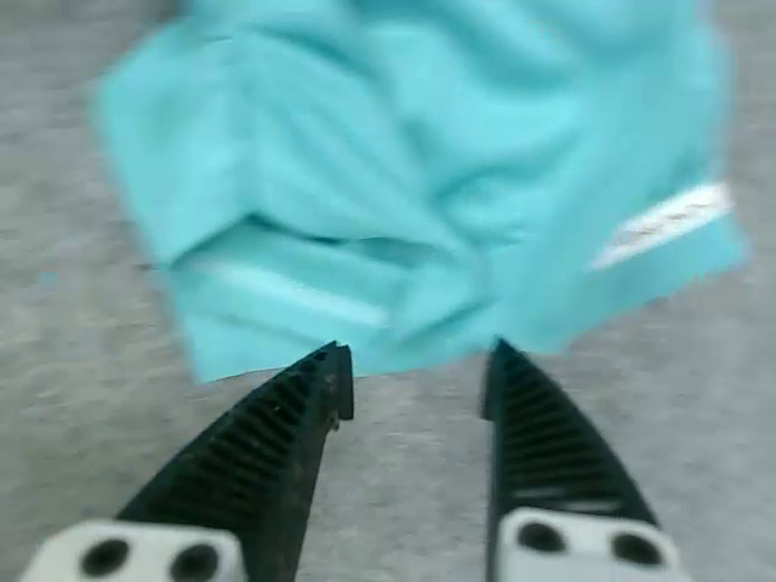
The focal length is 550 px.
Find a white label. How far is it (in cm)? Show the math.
Position in the image: (666, 218)
Edge pixels: (602, 248), (729, 192)
Apparent span = √((729 - 602)² + (248 - 192)²) = 139 px
Actual span ≈ 5.4 cm
Distance = focal length × actual span / apparent span = 550 × 5.4 / 139 = 21.4 cm
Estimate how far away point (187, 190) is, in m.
0.177
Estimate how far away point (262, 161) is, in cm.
17.7
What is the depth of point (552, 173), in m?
0.195
